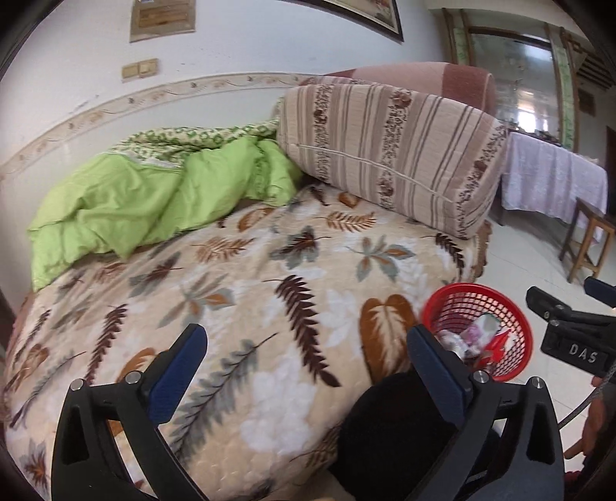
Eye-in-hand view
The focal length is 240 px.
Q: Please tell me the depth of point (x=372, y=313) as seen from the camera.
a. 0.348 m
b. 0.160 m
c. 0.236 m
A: a
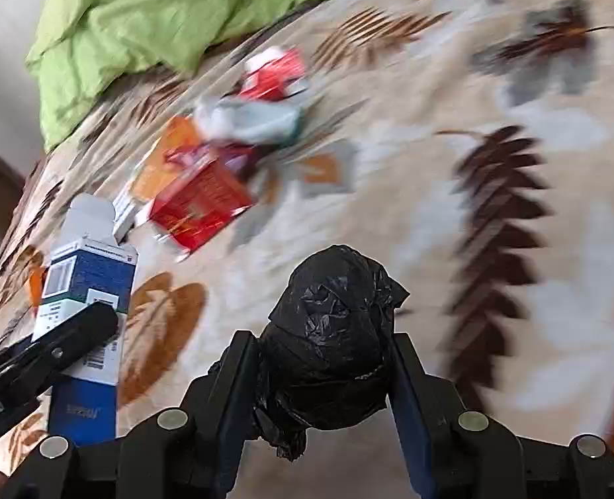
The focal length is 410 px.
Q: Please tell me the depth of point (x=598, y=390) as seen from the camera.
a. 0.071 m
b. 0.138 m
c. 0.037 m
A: b
